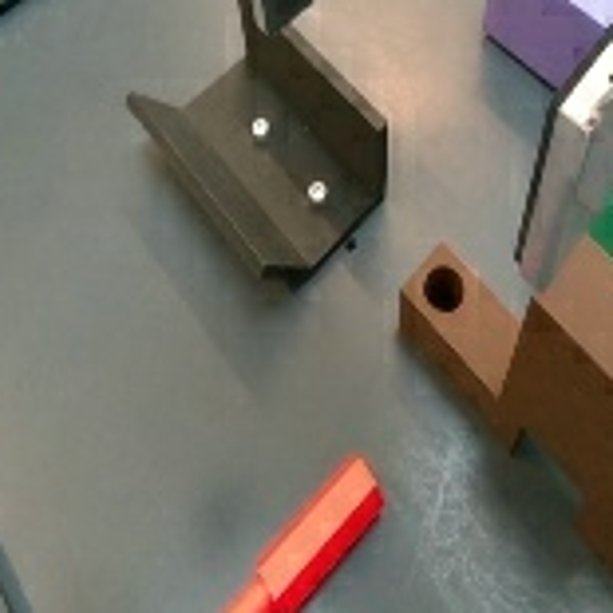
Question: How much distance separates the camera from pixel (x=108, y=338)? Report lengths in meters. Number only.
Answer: 0.335

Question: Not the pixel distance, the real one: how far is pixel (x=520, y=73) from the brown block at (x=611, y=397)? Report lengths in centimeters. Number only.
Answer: 22.6

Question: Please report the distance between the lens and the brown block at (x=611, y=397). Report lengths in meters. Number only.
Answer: 0.200

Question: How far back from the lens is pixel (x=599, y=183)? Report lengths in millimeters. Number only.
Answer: 107

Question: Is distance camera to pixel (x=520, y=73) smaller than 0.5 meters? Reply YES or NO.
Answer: YES

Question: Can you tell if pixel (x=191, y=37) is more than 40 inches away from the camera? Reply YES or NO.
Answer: NO

